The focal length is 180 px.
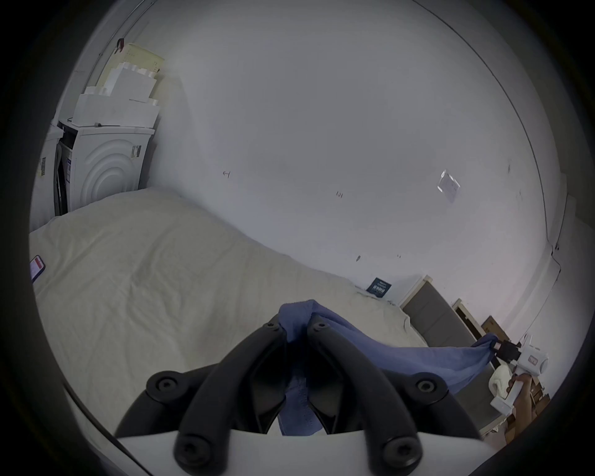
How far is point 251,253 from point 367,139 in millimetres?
889

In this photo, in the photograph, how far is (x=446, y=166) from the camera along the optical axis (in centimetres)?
85.2

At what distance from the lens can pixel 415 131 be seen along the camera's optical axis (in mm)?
785

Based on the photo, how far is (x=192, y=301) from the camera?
45.6 cm

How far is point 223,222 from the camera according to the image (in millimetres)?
1001

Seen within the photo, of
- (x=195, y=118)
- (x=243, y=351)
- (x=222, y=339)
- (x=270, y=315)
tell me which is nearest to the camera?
(x=243, y=351)

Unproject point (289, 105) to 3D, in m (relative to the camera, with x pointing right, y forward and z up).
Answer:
(-0.045, 0.773, 0.722)

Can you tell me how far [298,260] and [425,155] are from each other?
3.538ft

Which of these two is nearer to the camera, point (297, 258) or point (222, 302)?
point (222, 302)

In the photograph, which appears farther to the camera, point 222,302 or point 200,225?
point 200,225

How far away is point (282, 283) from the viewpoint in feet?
2.617

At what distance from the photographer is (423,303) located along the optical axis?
99.9cm

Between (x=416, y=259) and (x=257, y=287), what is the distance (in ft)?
3.749

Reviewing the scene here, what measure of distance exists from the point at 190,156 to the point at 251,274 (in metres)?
0.819

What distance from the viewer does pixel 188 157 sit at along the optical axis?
2.877ft

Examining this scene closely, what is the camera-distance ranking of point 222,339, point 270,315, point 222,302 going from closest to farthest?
point 222,339 → point 222,302 → point 270,315

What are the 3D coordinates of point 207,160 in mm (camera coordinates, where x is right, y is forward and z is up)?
(-535, 891, 465)

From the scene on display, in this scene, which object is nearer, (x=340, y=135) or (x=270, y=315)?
(x=270, y=315)

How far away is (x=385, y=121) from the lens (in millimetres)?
783

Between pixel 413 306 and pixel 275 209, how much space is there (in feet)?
3.937

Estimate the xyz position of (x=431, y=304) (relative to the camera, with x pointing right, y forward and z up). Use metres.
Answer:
(0.921, 0.926, -0.455)

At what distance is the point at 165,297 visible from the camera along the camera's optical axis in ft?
1.341

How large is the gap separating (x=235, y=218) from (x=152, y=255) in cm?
58.6
